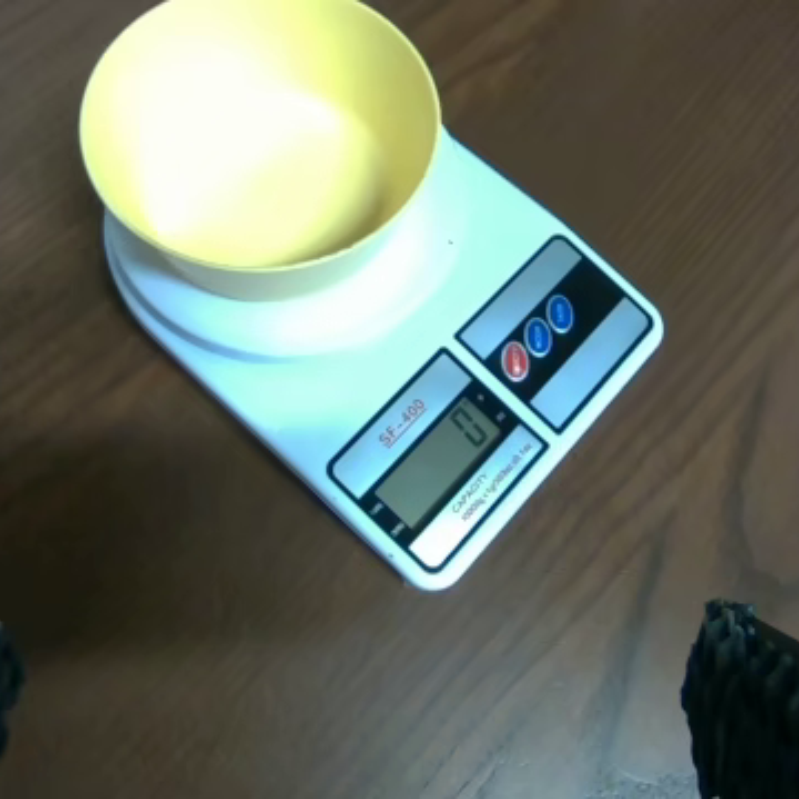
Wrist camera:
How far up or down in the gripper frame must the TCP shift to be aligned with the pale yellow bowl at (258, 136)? 4.1 cm up.
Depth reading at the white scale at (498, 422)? Around 27.4 cm.
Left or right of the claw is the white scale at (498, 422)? Right.
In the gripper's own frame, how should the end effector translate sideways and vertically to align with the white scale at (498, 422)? 5.3 cm right, 5.6 cm down.
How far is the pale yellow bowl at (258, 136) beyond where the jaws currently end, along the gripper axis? Around 22.9 cm.
